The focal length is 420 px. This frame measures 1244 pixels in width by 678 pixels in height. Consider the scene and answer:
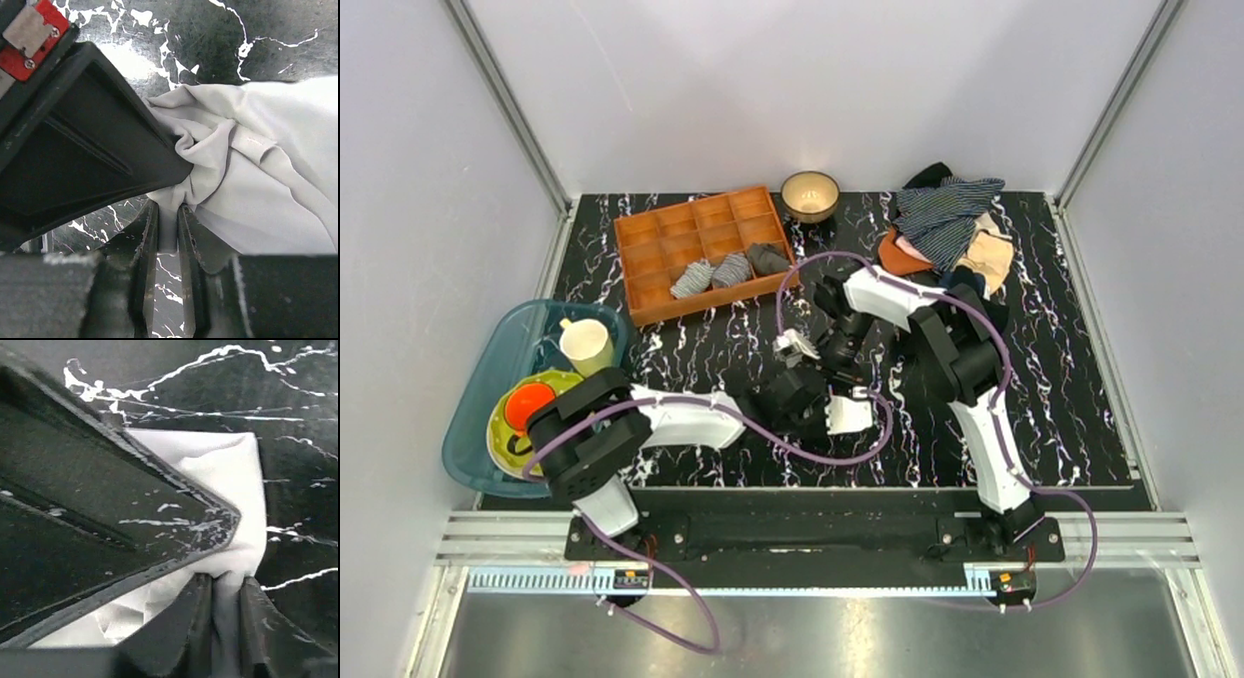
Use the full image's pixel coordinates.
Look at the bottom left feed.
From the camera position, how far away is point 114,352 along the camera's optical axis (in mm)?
167

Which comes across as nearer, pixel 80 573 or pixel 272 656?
pixel 272 656

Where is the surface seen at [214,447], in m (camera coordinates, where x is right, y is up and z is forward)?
(0.015, 0.021, 0.142)

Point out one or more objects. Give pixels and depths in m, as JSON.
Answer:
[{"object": "cloth", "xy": [235, 484], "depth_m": 0.139}]

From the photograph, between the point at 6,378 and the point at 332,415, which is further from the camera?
the point at 332,415

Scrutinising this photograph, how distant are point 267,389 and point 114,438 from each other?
0.204 ft

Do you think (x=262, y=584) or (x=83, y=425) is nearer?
(x=83, y=425)

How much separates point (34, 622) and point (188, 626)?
0.118ft

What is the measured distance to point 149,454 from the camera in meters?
0.112

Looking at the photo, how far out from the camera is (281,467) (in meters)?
0.141

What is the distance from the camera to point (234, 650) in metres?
0.144

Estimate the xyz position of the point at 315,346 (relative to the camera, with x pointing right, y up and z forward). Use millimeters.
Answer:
(47, 52, 131)

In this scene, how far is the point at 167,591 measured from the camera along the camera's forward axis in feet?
0.491

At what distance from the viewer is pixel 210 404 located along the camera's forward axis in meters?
0.151

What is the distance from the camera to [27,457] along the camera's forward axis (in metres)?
0.095

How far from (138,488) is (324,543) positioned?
0.218 feet

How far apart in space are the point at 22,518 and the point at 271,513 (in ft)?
0.268

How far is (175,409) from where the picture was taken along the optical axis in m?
0.157
